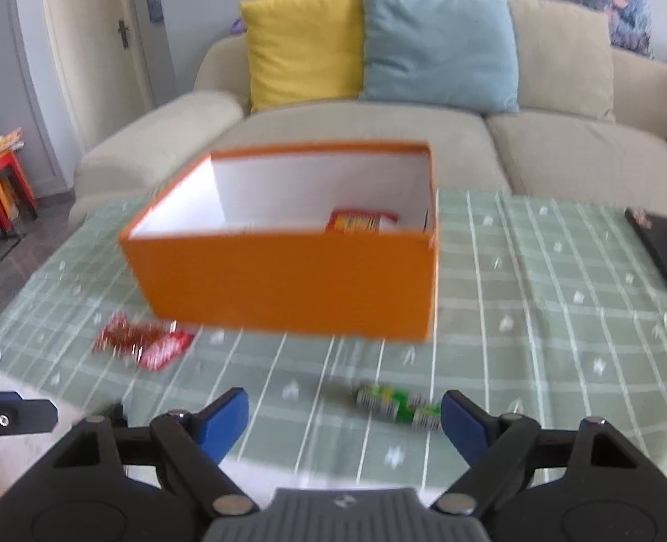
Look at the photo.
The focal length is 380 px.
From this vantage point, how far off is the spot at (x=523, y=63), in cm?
87.0
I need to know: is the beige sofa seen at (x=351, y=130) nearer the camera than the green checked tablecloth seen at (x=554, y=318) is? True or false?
false
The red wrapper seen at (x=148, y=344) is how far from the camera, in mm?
352
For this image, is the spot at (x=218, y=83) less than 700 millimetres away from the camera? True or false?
false
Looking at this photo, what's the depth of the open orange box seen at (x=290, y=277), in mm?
316
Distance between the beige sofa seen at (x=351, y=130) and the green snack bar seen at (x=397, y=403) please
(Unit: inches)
27.1
